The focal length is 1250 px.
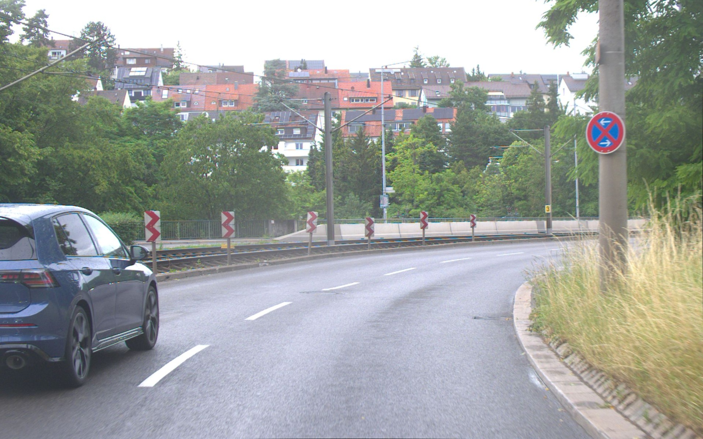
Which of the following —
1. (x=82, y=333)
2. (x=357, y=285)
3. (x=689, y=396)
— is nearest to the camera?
(x=689, y=396)

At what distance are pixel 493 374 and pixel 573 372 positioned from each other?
0.71 m

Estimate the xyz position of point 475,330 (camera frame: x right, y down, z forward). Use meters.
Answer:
(1.52, 1.39, 15.19)

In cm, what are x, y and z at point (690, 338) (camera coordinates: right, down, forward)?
(212, 77, 781)

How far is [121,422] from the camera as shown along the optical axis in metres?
8.43

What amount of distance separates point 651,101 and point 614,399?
2139 centimetres

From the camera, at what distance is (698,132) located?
25134 millimetres

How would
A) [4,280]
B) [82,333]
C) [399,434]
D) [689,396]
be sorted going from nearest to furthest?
1. [689,396]
2. [399,434]
3. [4,280]
4. [82,333]

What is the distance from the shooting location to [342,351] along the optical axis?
498 inches

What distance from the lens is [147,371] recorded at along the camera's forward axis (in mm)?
11069

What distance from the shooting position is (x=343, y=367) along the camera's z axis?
11.5m

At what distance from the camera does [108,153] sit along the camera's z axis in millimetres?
58815

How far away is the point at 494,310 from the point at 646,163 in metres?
8.04

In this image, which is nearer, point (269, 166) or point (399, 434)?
point (399, 434)

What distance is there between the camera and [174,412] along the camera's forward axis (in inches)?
350

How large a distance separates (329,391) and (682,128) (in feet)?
52.8

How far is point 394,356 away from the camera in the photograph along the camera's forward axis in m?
12.3

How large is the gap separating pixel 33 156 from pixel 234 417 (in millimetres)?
45458

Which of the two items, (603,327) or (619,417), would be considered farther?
(603,327)

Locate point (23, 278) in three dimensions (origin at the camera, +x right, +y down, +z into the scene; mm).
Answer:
(-2306, 445, 8897)

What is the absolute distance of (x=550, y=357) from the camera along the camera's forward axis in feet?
39.1

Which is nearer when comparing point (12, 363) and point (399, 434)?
point (399, 434)

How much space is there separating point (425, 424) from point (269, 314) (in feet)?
27.8
